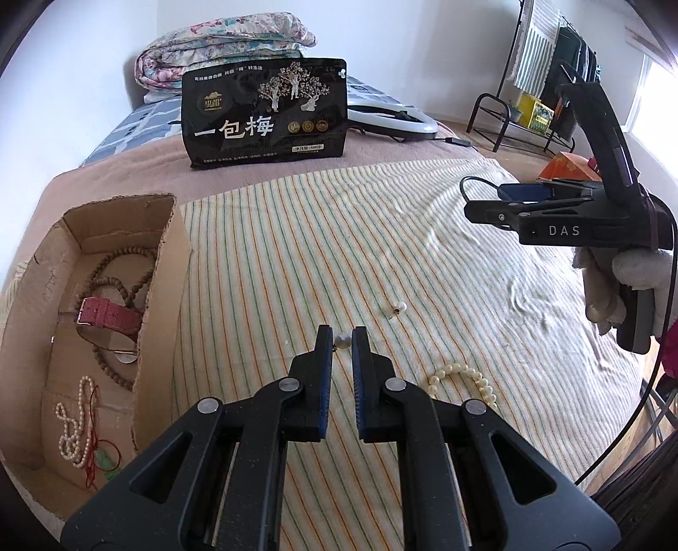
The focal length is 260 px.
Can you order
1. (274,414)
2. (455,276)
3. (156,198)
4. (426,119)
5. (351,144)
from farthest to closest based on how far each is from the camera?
(426,119), (351,144), (455,276), (156,198), (274,414)

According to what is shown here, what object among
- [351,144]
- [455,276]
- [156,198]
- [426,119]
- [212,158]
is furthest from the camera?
[426,119]

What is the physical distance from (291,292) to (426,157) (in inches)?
13.85

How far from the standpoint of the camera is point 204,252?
0.223m

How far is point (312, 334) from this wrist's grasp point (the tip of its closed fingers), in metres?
0.061

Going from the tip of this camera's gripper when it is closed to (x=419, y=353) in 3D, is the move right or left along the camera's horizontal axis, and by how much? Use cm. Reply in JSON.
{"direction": "right", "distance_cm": 6.0}

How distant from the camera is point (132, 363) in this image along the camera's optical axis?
0.141 meters

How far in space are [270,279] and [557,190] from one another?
0.274 meters

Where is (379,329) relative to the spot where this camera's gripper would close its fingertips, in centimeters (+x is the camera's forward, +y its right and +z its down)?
(6.5, 3.0, 1.2)

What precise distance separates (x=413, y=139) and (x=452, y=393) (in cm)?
44.1

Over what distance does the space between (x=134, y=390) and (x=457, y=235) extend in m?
0.320

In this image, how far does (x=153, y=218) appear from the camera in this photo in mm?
189

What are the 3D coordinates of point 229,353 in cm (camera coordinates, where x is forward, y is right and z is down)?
(16.7, -7.9, 6.0)

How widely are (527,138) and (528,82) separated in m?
0.907

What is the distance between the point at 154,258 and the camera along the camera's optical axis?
20.2 cm

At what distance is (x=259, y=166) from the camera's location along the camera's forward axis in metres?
0.331

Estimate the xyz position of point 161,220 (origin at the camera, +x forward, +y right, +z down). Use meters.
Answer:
(0.193, -0.160, -0.043)

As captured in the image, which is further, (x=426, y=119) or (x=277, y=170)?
(x=426, y=119)

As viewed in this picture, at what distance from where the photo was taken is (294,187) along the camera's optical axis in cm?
29.9

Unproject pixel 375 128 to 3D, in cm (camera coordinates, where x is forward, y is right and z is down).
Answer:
(42.3, 6.3, -25.3)

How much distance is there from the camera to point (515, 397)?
163 millimetres

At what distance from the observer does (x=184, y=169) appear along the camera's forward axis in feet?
1.041

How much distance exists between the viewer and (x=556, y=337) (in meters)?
0.204

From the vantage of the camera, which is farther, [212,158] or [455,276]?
[212,158]

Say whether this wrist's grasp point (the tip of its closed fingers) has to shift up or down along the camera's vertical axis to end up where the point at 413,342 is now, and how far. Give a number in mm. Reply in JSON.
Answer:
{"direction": "down", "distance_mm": 22}

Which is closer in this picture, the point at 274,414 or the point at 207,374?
the point at 274,414

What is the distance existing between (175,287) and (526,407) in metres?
0.303
